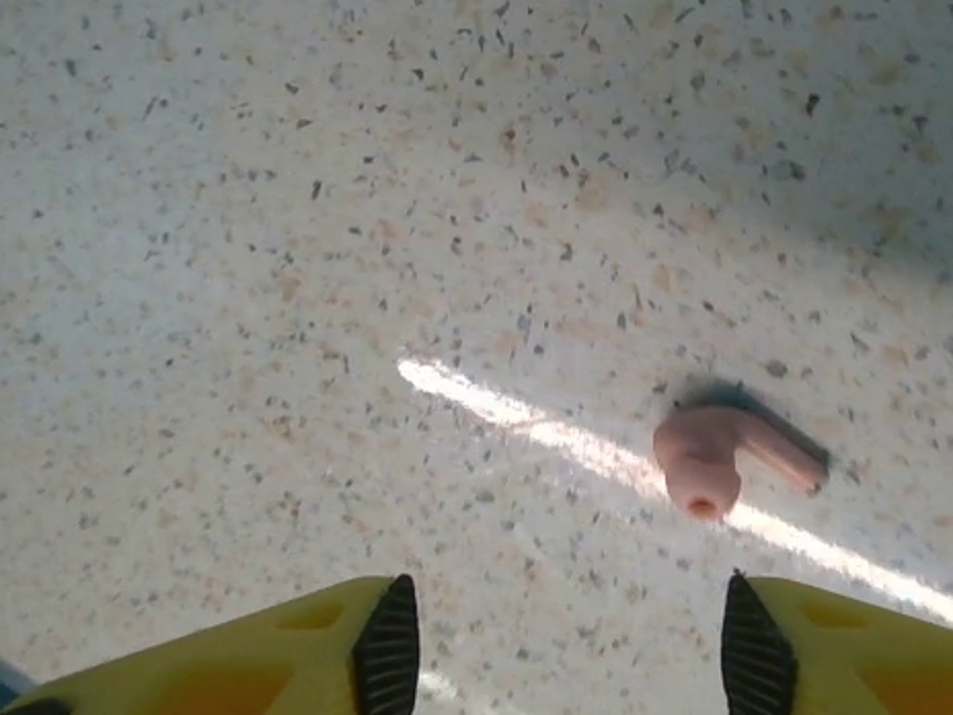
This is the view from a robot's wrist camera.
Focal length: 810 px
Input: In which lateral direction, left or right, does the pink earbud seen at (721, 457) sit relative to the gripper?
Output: Pretty sure it's right.
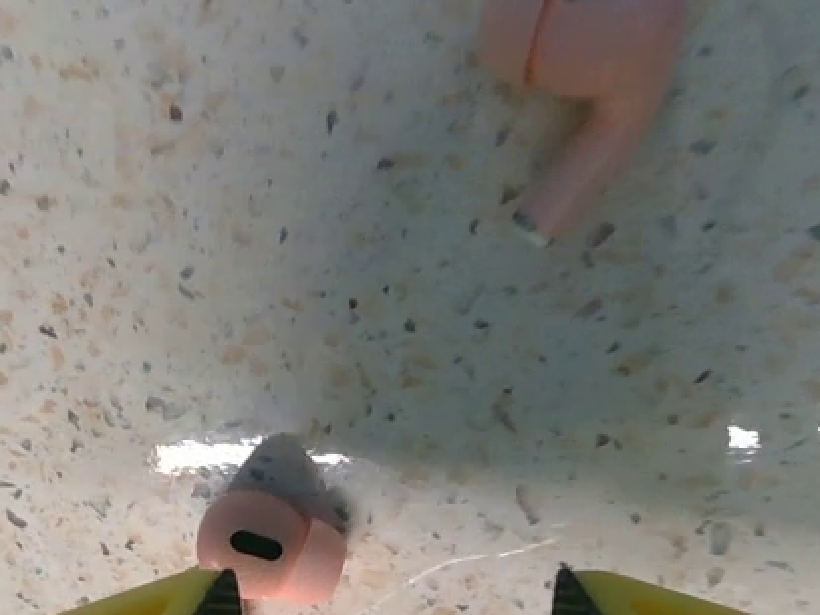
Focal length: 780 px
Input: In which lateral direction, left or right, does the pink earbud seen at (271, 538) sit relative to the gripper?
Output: Pretty sure it's left.
